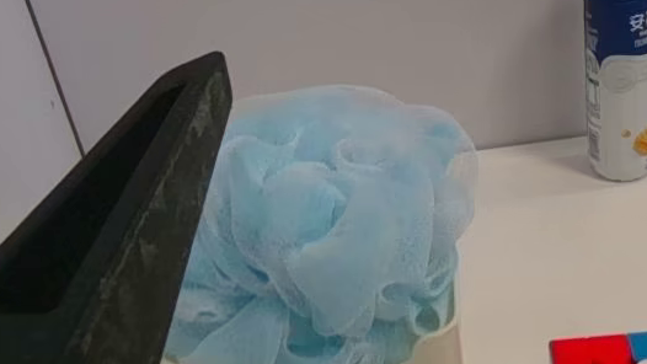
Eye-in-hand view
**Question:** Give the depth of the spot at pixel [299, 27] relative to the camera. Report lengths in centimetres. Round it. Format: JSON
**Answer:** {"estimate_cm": 59}

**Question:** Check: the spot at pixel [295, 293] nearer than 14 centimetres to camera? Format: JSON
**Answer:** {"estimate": false}

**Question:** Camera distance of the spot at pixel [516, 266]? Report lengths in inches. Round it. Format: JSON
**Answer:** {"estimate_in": 20}

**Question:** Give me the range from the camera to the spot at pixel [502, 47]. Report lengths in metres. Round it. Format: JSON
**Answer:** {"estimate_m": 0.59}

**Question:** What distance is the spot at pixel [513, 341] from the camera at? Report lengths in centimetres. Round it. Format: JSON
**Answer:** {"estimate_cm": 46}

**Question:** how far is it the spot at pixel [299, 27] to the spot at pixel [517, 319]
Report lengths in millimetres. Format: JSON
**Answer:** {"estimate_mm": 264}

